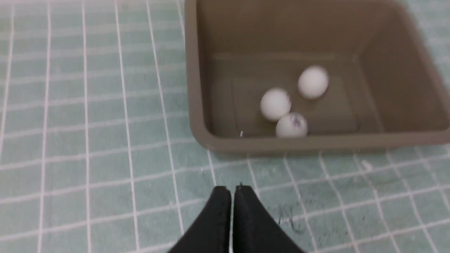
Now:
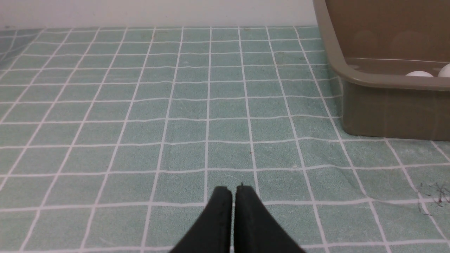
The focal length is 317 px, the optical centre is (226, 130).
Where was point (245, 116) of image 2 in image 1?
[126, 146]
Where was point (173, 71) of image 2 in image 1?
[44, 86]
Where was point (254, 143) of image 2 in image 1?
[134, 181]
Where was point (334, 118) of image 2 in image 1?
hidden
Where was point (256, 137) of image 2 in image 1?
[136, 173]
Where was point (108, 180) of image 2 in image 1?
out of view
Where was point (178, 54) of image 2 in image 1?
[48, 59]
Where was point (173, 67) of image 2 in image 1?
[44, 81]
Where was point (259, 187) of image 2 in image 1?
[139, 233]
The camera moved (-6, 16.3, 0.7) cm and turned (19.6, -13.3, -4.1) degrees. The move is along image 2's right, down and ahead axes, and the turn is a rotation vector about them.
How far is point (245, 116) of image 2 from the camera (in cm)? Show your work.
Match in image 1: (126, 146)
Lens distortion: small
Without the rotation = (126, 146) rotated by (-19.6, 13.3, 4.1) degrees = (194, 253)
Shift in y = 253 - 116 = 137 px
Pixels from centre = 253 - 130 = 123 px
Depth = (focal length * move down - pixels from centre * move ahead) / shift = (317 * 16.3 - 123 * 0.7) / 137 = (5167.1 - 86.1) / 137 = 5081 / 137 = 37.1 cm
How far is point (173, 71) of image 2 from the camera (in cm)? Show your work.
Match in image 1: (44, 86)
Lens distortion: small
Without the rotation = (44, 86) rotated by (-19.6, 13.3, 4.1) degrees = (131, 186)
Shift in y = 186 - 71 = 115 px
Pixels from centre = 186 - 130 = 56 px
Depth = (focal length * move down - pixels from centre * move ahead) / shift = (317 * 16.3 - 56 * 0.7) / 115 = (5167.1 - 39.2) / 115 = 5127.9 / 115 = 44.6 cm
